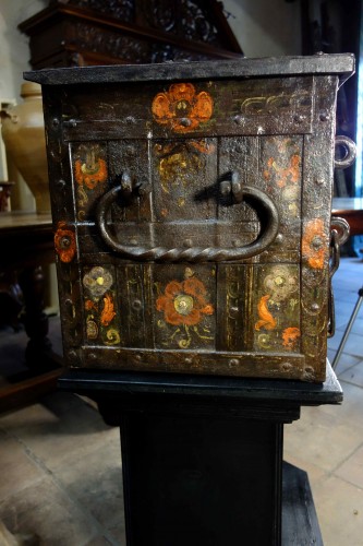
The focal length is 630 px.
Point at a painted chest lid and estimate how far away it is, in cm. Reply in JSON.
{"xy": [201, 70], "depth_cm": 77.9}
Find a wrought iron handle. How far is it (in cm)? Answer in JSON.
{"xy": [194, 251], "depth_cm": 80.9}
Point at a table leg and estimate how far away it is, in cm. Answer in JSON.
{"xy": [35, 315], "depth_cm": 227.4}
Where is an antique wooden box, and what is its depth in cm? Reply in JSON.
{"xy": [195, 212], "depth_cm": 82.6}
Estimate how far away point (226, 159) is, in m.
0.809
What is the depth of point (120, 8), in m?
2.984
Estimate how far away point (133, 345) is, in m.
0.869
